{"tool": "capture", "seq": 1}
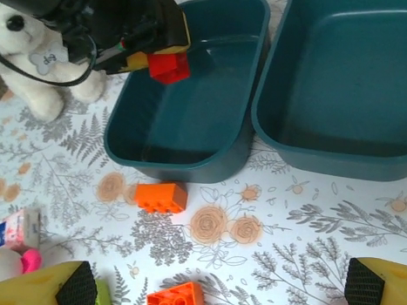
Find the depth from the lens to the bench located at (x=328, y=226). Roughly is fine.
31 cm
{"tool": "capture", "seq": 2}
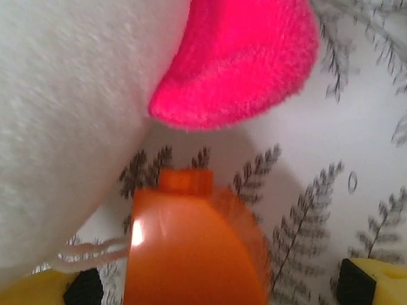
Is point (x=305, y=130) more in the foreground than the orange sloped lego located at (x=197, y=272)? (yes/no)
no
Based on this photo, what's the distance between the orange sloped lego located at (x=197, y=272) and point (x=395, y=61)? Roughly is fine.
8 cm
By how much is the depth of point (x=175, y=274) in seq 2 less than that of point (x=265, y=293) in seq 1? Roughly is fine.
23 cm
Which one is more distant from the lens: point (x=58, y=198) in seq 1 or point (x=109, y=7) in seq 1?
point (x=58, y=198) in seq 1
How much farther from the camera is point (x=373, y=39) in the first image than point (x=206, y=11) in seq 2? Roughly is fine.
32 cm
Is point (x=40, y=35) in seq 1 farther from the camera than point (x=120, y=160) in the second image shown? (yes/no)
yes
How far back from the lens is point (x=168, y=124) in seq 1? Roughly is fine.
44 cm
